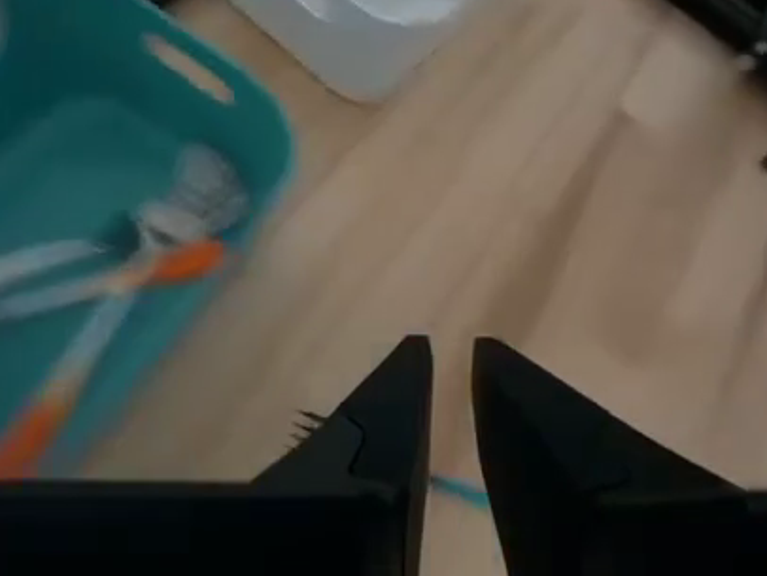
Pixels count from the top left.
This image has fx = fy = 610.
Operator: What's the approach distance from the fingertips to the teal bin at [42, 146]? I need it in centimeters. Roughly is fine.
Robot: 20 centimeters
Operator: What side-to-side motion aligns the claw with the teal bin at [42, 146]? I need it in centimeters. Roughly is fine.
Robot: left 18 centimeters
